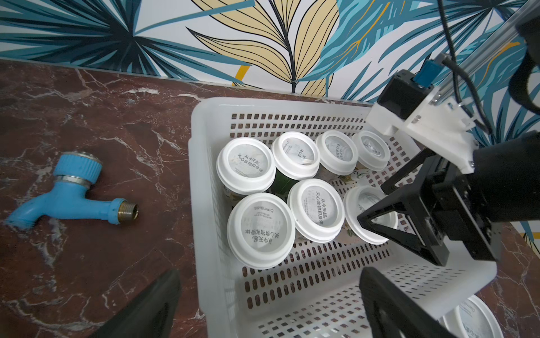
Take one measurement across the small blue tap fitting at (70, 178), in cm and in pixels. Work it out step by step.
Actual size ~ 7.1 cm
Edges: (69, 151), (72, 219)
Size in the image = sqrt((72 - 69)**2 + (219 - 151)**2) = 68 px
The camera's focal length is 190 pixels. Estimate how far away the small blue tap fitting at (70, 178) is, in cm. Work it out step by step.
Depth = focal length * actual size / size in the image = 190 * 7.1 / 68 = 19.8 cm
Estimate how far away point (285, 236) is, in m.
0.20
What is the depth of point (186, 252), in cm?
23.3
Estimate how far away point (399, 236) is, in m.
0.19
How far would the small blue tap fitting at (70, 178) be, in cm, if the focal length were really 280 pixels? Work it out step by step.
Depth = focal length * actual size / size in the image = 280 * 7.1 / 68 = 29.2 cm
